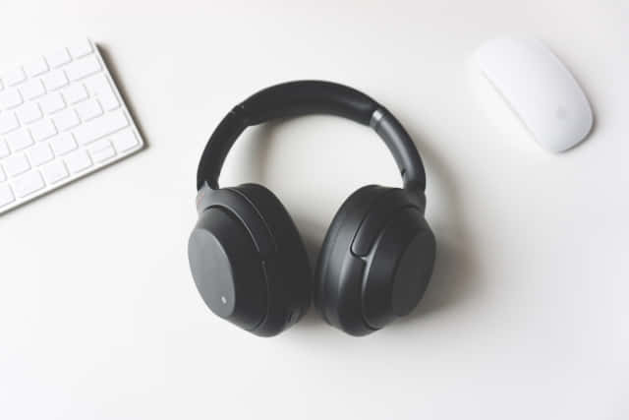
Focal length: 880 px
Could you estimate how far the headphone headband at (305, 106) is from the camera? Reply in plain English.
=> Around 737 millimetres.
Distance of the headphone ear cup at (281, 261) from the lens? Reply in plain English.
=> I'd estimate 658 millimetres.
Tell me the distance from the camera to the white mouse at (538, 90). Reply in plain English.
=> The depth is 736 millimetres.
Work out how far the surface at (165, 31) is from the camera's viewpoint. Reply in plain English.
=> The camera is 792 millimetres from the surface at (165, 31).
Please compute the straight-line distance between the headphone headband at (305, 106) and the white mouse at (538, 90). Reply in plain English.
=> 196 millimetres or so.
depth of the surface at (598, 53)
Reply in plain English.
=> 772 millimetres, roughly.
